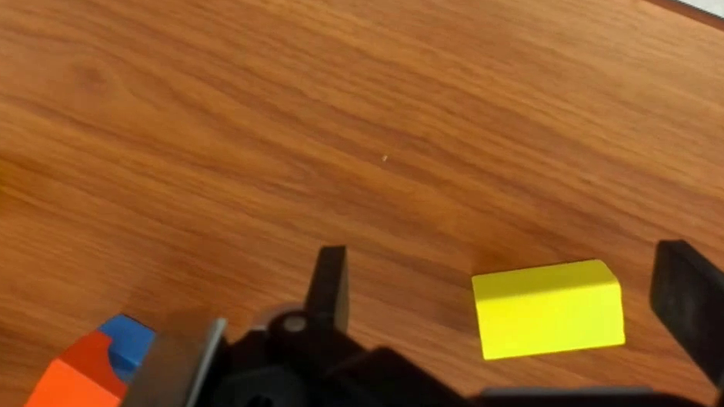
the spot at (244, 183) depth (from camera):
0.274 meters
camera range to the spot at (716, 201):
0.244 meters
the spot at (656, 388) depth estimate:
0.266 meters
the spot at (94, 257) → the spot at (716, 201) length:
0.300 meters
